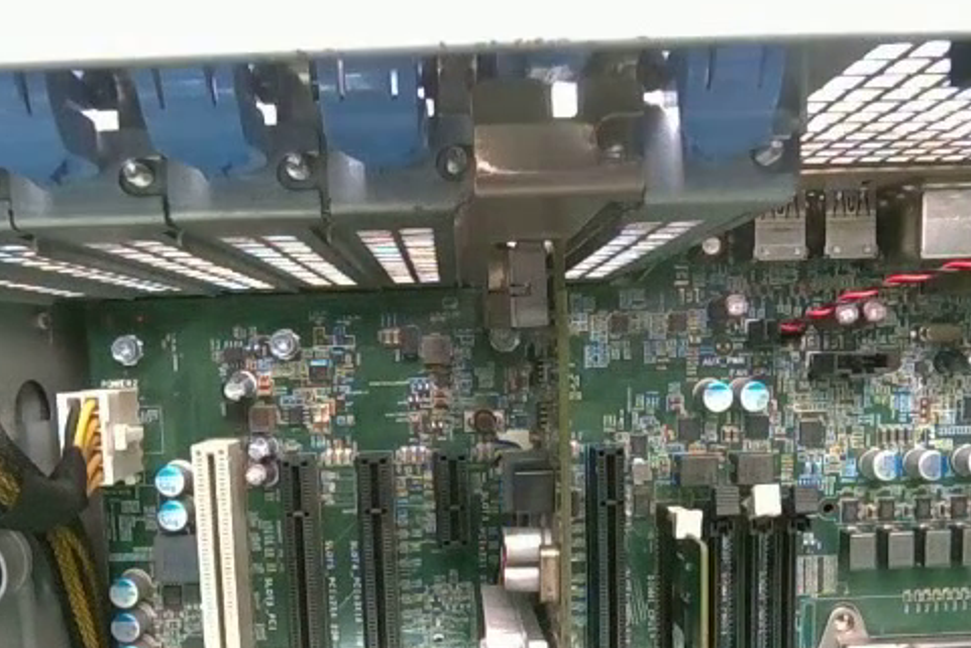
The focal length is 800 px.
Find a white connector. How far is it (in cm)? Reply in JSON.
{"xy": [118, 402], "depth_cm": 19.8}
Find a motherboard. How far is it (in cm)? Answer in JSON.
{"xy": [830, 479], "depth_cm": 21.8}
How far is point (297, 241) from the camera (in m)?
0.124
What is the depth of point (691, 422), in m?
0.215
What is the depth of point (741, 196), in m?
0.105
